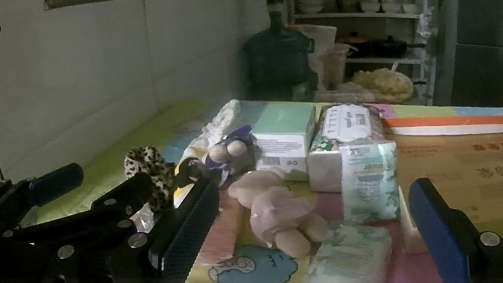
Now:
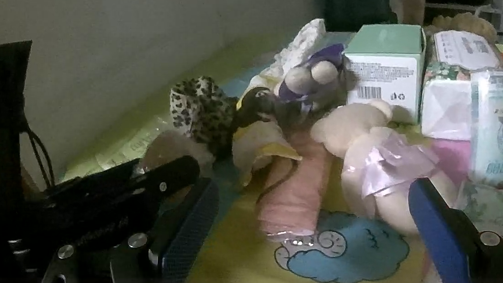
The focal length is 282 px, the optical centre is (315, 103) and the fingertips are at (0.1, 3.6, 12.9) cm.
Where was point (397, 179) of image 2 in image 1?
[284, 222]
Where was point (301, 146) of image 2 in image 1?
[222, 200]
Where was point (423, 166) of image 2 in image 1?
[300, 213]
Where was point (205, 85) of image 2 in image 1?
[151, 153]
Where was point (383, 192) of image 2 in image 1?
[274, 230]
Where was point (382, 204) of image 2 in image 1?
[277, 238]
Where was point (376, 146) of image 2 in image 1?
[271, 200]
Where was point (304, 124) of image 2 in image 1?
[224, 184]
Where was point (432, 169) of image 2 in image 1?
[307, 214]
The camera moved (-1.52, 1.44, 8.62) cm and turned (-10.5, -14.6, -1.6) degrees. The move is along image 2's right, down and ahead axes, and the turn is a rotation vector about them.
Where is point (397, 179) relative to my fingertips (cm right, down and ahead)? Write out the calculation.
Same point in image 1: (284, 222)
Lens distortion: too large to triangulate
Depth by eye ~ 13.8 cm
Right of the camera ~ 4.2 cm
Down from the camera ~ 3.9 cm
Offset = (right, down, depth) - fingertips = (4.2, 3.9, 13.8) - (0.1, 3.6, 12.9) = (4.1, 0.3, 0.9) cm
Would the fingertips close on that exact spot? maybe
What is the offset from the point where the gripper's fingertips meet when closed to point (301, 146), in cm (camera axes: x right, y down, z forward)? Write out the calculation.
Same point in image 1: (222, 200)
Lens distortion: too large to triangulate
Depth by eye ~ 19.5 cm
Right of the camera = (x - centre x) * depth / focal length = (301 - 315) * 19.5 / 282 = -1.0 cm
Down from the camera = (y - centre y) * depth / focal length = (146 - 103) * 19.5 / 282 = 3.0 cm
Offset = (right, down, depth) - fingertips = (-1.0, 3.0, 19.5) - (0.1, 3.6, 12.9) = (-1.1, -0.6, 6.6) cm
Would the fingertips close on that exact spot? no
